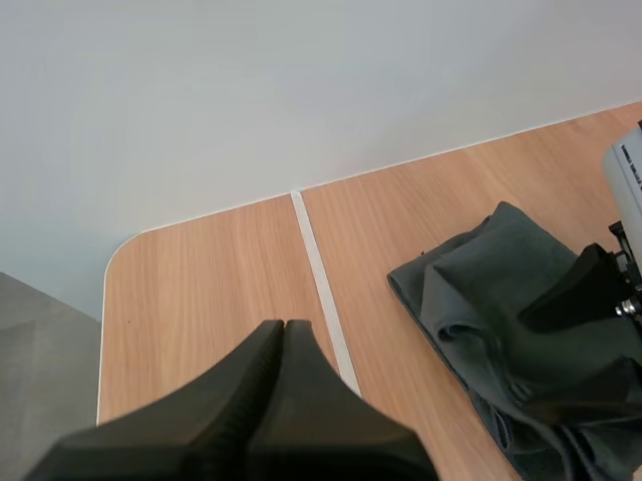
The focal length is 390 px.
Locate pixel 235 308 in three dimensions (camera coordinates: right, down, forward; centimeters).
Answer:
(-8.9, 6.8, 37.8)

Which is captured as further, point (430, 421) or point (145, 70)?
point (430, 421)

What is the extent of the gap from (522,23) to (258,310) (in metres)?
0.342

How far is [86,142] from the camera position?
1.011 feet

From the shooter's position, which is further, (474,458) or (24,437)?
(24,437)

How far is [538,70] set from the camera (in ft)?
1.227

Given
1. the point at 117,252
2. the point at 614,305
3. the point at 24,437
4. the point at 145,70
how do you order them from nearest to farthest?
1. the point at 614,305
2. the point at 145,70
3. the point at 117,252
4. the point at 24,437

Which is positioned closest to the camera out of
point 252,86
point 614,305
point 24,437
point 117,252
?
point 614,305

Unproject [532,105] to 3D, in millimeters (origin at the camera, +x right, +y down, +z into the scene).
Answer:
(221, -143, 417)

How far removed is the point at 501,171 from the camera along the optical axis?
42.6 centimetres

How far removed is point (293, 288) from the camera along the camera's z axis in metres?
0.382

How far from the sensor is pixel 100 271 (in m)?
0.477

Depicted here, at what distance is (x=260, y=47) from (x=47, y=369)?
3.847ft

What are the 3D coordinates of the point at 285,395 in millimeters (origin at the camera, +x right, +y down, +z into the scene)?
(-8, 30, 75)

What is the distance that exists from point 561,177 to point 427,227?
15.7 centimetres

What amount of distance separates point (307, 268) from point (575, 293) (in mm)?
231

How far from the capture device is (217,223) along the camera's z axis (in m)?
0.431

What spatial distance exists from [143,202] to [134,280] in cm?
8.2

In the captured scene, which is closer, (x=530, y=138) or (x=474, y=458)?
(x=474, y=458)

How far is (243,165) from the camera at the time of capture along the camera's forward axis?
38.3 centimetres

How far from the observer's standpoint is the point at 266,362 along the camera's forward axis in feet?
0.310

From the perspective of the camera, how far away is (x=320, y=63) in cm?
30.3

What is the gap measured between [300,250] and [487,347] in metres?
0.196
